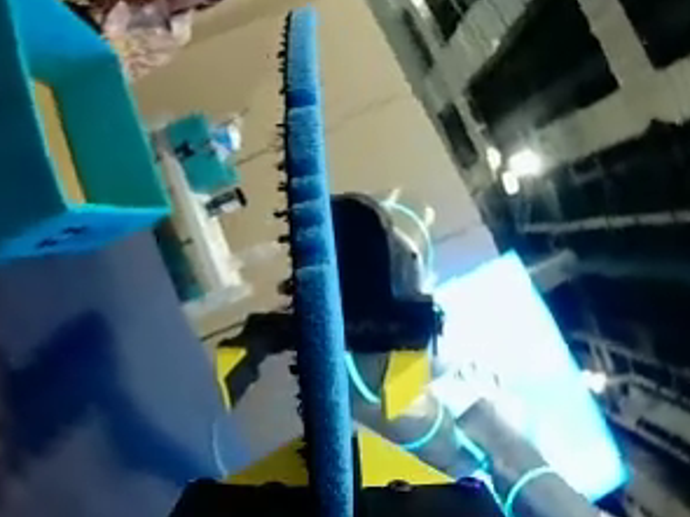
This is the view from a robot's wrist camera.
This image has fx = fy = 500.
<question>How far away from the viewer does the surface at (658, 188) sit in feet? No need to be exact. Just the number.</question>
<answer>13</answer>
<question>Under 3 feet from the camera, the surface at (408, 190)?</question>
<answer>No</answer>
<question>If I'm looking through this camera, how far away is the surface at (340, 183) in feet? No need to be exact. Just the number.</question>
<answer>8</answer>
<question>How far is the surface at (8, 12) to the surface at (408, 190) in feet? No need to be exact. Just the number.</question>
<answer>7</answer>
